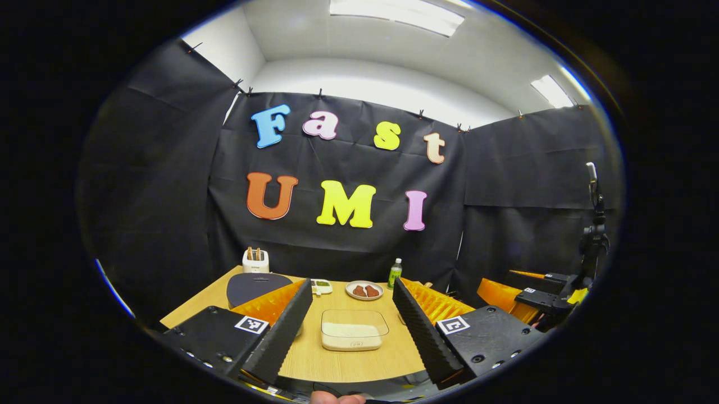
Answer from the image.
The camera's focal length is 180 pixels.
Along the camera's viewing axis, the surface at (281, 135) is 964 millimeters out.
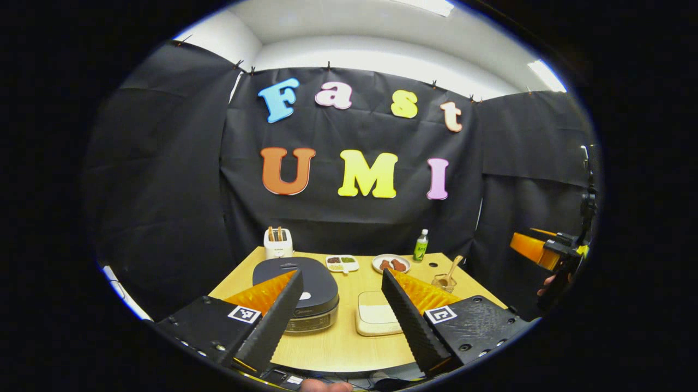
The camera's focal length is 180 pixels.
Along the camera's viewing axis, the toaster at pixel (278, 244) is 622 millimeters out.
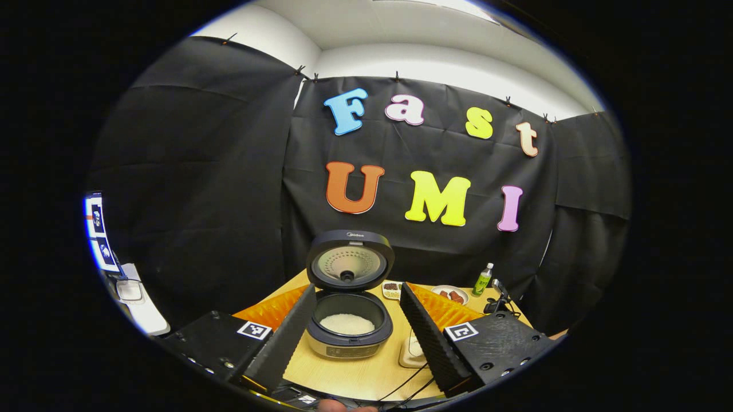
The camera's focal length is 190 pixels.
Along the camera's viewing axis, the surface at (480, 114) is 797 millimeters out.
